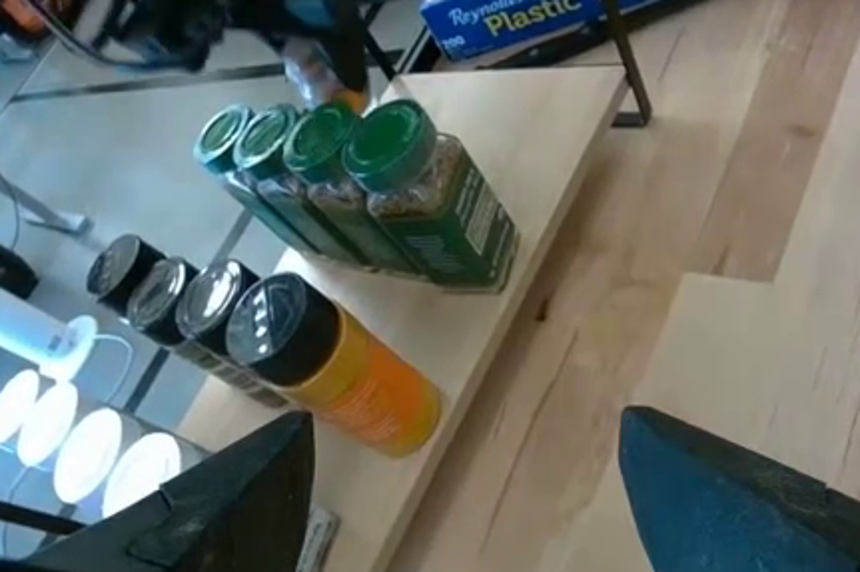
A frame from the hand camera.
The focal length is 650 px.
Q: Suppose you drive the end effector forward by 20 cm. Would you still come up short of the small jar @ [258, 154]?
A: yes
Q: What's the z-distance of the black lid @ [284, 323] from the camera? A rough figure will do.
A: Maybe 26 cm.
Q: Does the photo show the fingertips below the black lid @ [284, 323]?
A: Yes.
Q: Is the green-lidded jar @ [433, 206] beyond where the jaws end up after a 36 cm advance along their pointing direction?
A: no
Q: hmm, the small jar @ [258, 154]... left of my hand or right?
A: Left, no doubt.
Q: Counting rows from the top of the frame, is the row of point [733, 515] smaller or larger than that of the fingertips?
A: The row number is larger for point [733, 515].
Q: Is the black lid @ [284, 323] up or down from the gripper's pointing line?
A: Go down.
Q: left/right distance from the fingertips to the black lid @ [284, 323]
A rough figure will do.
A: Approximately 6 cm left.
